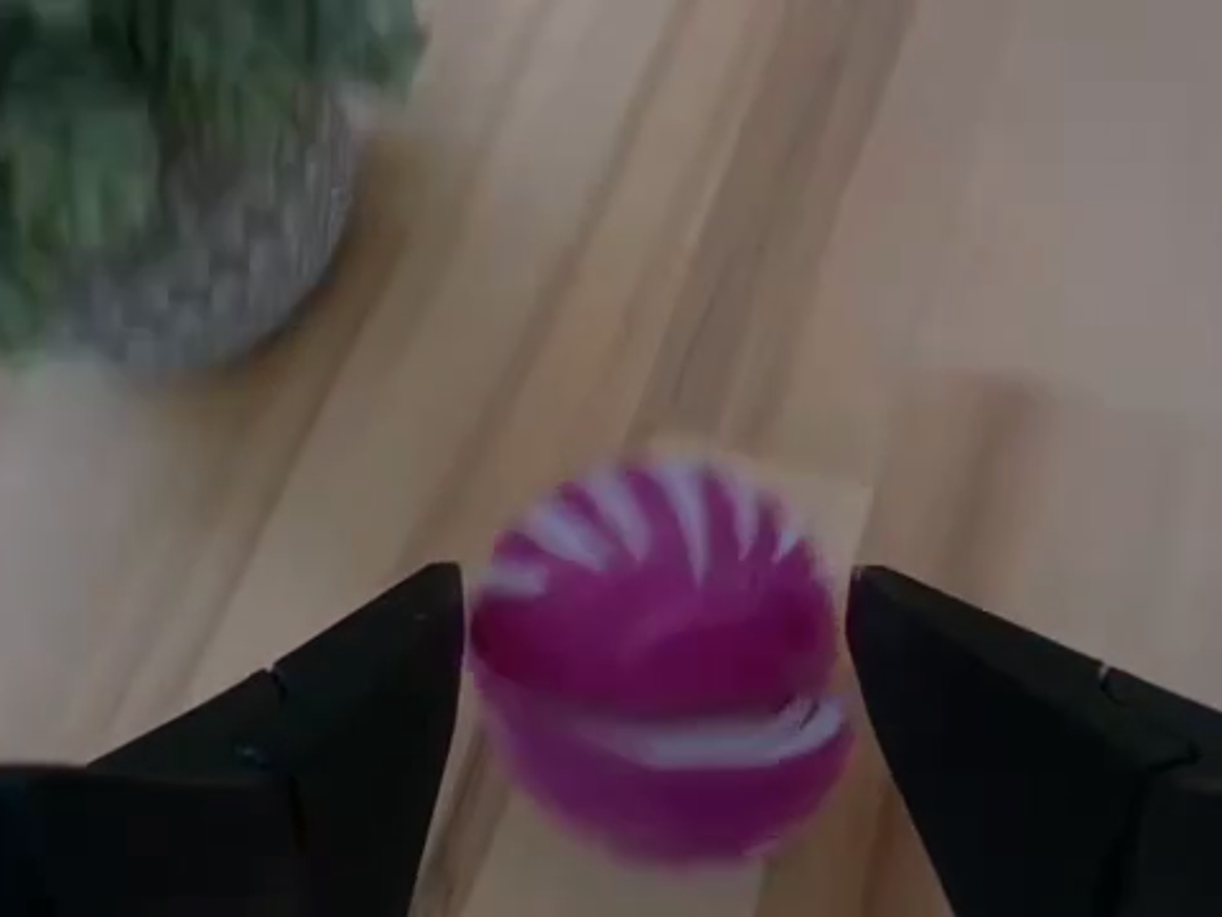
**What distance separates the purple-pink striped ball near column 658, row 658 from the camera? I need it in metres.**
Approximately 0.100 m.

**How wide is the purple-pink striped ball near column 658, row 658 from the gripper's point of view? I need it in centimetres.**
That'd be about 4.8 cm.

